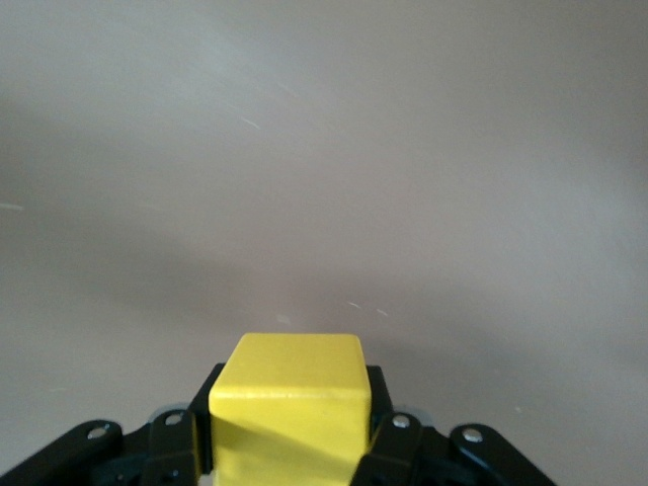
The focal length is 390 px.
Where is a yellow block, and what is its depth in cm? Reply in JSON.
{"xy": [291, 394], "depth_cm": 11.7}
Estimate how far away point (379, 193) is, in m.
0.274
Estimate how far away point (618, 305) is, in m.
0.280
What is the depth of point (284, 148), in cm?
27.2
